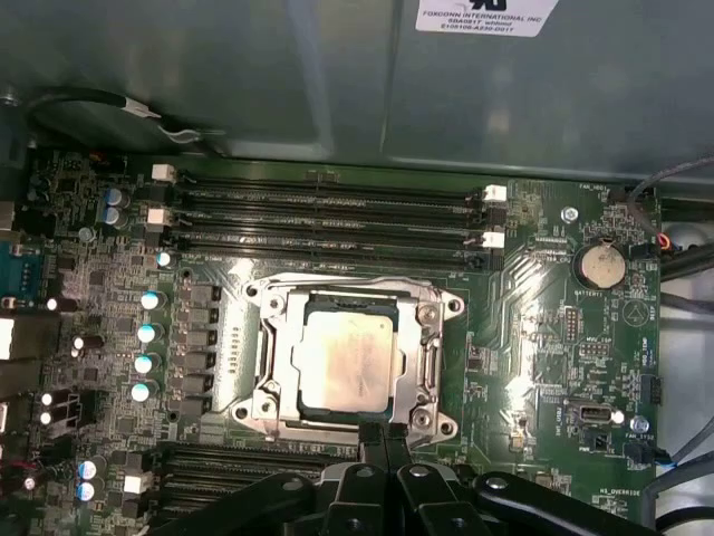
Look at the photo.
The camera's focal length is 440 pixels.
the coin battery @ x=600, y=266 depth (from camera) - 0.199 m
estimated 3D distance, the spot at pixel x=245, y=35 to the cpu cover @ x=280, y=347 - 0.126 m
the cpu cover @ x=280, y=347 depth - 0.198 m
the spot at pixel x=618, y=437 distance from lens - 0.199 m
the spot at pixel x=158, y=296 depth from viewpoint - 0.200 m
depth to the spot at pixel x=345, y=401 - 0.194 m
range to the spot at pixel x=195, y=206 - 0.206 m
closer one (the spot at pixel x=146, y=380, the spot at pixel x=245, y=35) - the spot at pixel x=245, y=35
